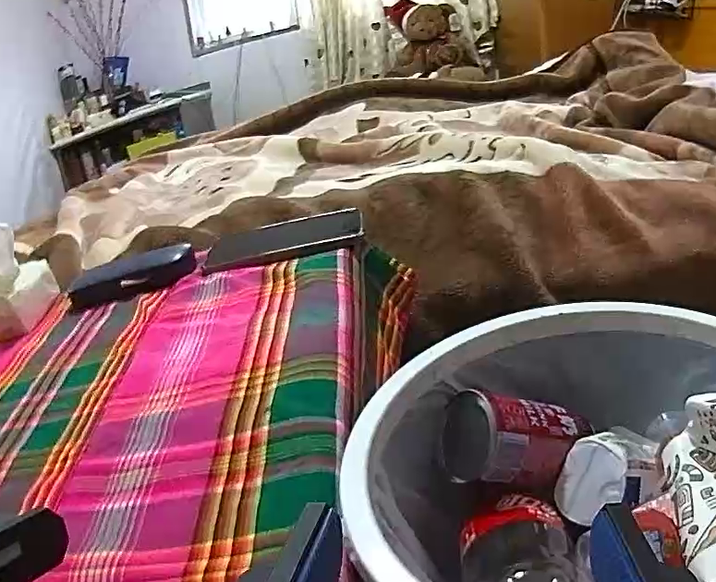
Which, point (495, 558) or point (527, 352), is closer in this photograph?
point (495, 558)

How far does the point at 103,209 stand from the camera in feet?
3.817

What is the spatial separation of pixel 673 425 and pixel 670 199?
524 millimetres

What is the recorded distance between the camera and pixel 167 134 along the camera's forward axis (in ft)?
8.087

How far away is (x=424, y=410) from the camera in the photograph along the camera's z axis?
0.977 ft

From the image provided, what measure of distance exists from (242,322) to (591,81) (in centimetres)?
147.4

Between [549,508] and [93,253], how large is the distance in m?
0.872

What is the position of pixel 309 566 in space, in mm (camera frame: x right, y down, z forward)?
(-10, 49, 94)

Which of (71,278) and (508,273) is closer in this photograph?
(508,273)

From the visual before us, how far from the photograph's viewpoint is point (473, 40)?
254.9 cm

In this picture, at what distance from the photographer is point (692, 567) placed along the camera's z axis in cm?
18.3

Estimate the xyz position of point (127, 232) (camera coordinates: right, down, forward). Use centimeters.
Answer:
(-44.4, -12.2, 103.3)

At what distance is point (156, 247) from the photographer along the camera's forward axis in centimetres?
75.4

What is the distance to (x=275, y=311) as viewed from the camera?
0.421 metres

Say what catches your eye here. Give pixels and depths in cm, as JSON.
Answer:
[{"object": "white bin", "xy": [382, 575], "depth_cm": 18.0}, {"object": "can", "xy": [510, 433], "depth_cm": 27.3}]

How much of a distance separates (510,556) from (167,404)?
22.2cm

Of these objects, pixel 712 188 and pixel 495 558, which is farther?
pixel 712 188

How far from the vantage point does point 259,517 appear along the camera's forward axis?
0.764 ft
